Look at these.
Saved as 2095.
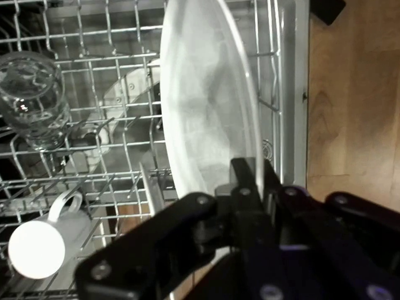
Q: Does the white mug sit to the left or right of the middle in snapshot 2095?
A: Left
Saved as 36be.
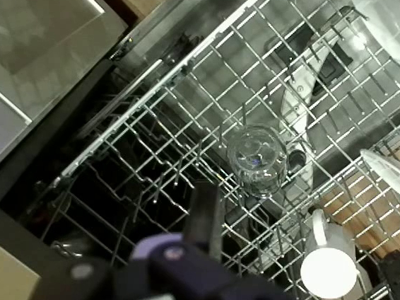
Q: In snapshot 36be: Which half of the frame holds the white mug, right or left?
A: Right
